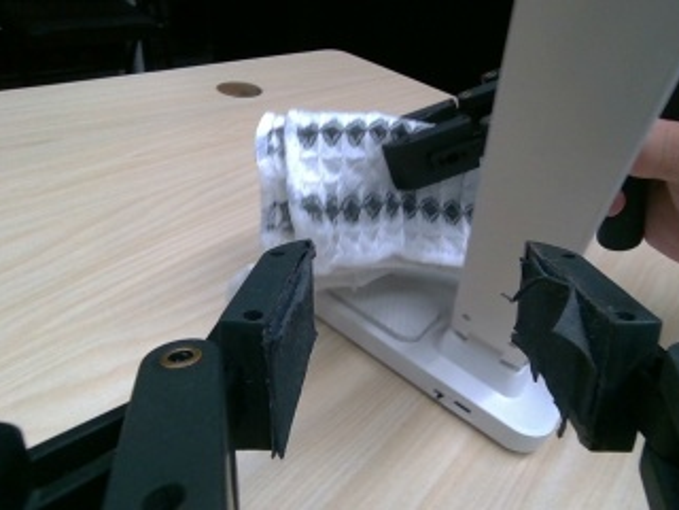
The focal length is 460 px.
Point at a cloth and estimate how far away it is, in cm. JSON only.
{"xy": [380, 228], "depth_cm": 21.3}
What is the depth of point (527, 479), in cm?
20.3
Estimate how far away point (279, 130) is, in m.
0.214
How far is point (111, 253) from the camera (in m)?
0.270
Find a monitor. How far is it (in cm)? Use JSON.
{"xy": [597, 58], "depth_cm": 11.6}
